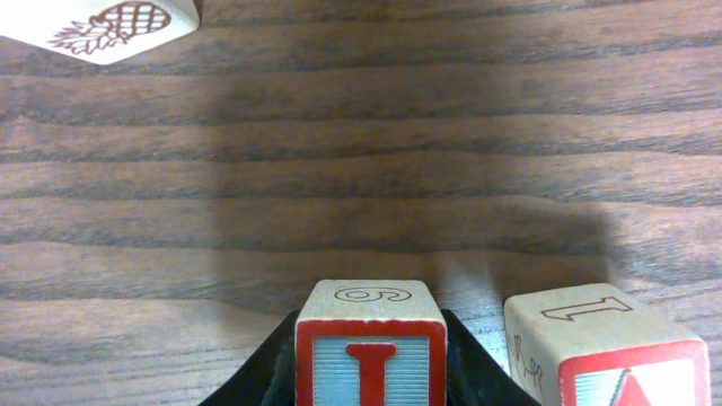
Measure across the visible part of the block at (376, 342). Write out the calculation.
Real size ≈ 3.0 cm
Edge pixels: (296, 342), (446, 342)
Size in pixels = 446 - 296 = 150 px
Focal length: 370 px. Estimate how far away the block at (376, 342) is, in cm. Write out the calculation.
Distance = focal length × real size / size in pixels = 370 × 3.0 / 150 = 7.4 cm
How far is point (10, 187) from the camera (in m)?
0.098
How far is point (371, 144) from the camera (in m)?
0.095
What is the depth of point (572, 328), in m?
0.080
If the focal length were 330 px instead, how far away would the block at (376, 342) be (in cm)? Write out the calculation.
Distance = focal length × real size / size in pixels = 330 × 3.0 / 150 = 6.6 cm
